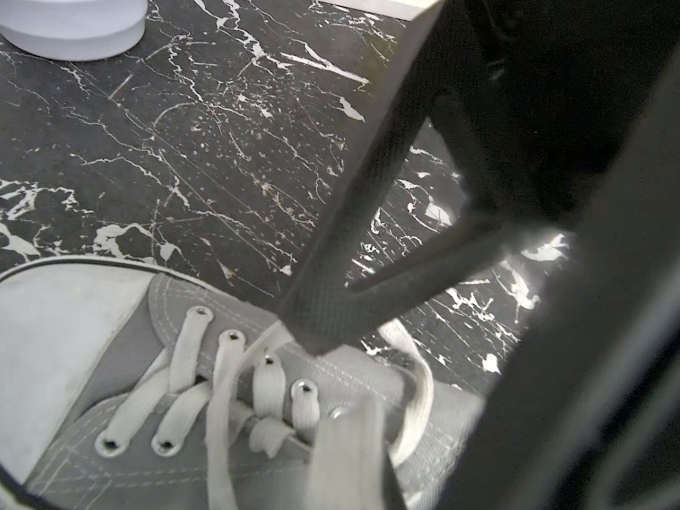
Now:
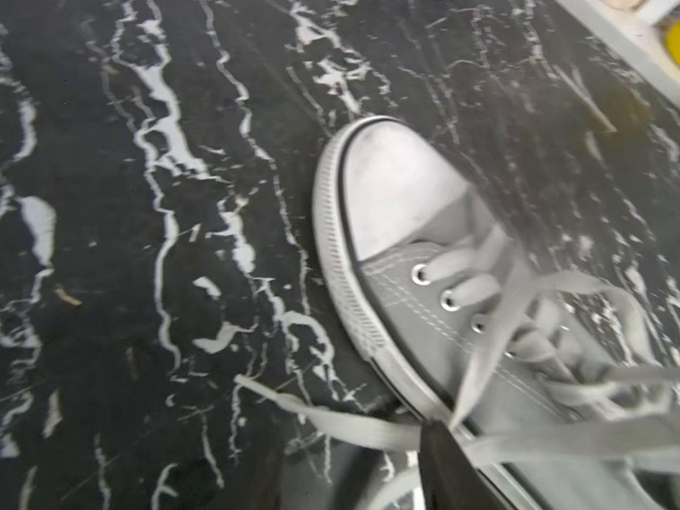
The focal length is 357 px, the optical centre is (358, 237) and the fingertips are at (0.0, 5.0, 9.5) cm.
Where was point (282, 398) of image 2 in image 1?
out of view
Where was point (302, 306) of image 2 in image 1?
out of view
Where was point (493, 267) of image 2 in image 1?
[191, 375]
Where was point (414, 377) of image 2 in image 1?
out of view
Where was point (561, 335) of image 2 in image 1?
[293, 401]
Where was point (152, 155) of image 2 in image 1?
out of view
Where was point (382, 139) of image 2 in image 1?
out of view
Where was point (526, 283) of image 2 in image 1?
[234, 363]
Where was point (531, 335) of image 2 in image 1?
[256, 426]
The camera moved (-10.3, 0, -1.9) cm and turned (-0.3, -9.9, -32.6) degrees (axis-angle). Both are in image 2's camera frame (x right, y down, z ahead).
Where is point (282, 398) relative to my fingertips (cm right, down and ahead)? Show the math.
In image 1: out of view, so can't triangulate
Depth ≈ 14.1 cm
Right of the camera ≈ -3.0 cm
Down from the camera ≈ 6.0 cm
Offset = (right, down, depth) - fingertips = (-3.0, 6.0, 14.1) - (0.0, 5.0, 9.5) = (-3.0, 1.0, 4.6) cm
Between the fingers? no
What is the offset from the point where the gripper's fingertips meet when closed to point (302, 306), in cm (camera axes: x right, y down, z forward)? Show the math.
In image 1: out of view, so can't triangulate
Depth ≈ 15.8 cm
Right of the camera ≈ -2.5 cm
Down from the camera ≈ 2.9 cm
Offset = (right, down, depth) - fingertips = (-2.5, 2.9, 15.8) - (0.0, 5.0, 9.5) = (-2.5, -2.1, 6.3) cm
Between the fingers? no
